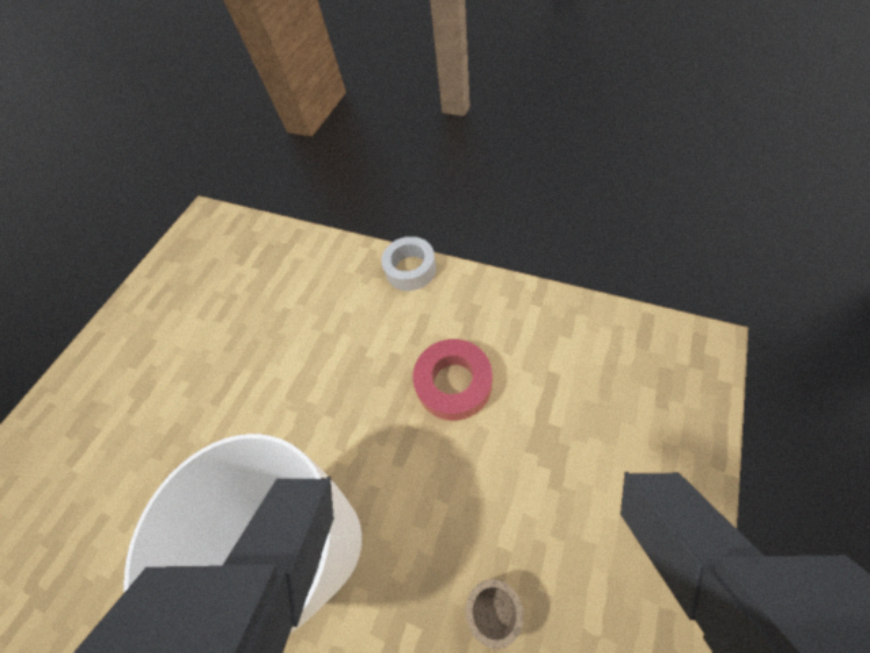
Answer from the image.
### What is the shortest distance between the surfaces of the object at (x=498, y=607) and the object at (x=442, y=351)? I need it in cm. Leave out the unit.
10.5

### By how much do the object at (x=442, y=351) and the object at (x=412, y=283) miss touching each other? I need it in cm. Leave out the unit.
6.8

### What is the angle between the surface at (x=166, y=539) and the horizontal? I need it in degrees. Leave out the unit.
84

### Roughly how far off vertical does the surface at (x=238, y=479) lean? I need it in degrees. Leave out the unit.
8

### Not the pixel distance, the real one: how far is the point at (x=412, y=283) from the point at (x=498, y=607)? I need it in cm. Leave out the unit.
24.9

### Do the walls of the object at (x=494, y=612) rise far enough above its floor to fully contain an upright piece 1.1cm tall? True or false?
True

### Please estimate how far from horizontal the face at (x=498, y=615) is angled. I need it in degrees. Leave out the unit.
0

